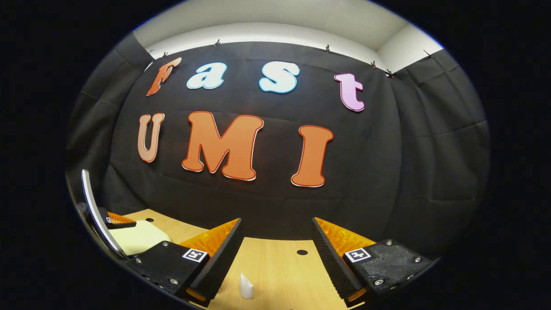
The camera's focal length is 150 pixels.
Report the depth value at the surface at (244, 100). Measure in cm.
59 cm

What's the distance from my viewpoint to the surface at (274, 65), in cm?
61 cm

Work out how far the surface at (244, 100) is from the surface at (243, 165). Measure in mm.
330 mm

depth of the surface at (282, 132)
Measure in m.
0.59 m

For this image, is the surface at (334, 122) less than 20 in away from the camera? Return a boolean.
False

